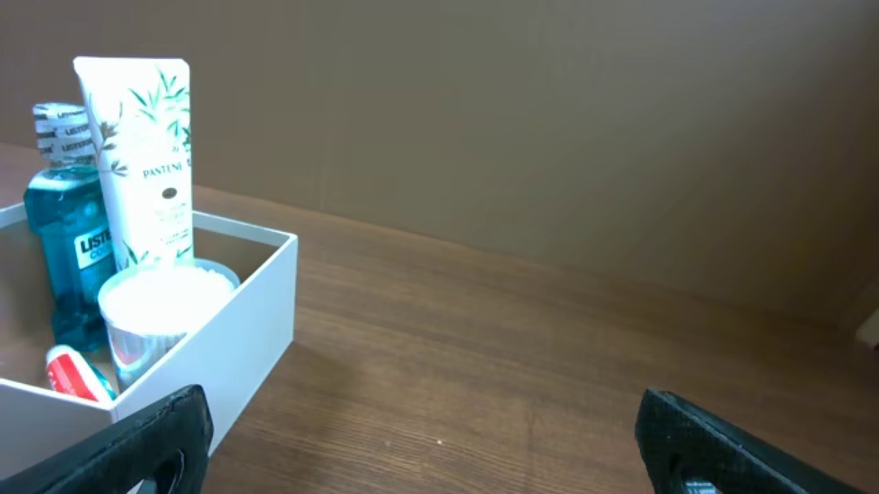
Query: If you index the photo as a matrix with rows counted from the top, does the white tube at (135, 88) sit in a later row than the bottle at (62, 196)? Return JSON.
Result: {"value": "no"}
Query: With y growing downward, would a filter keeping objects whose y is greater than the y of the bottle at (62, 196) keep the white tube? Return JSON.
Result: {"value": "no"}
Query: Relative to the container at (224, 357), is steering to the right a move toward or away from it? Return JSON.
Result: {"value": "away from"}
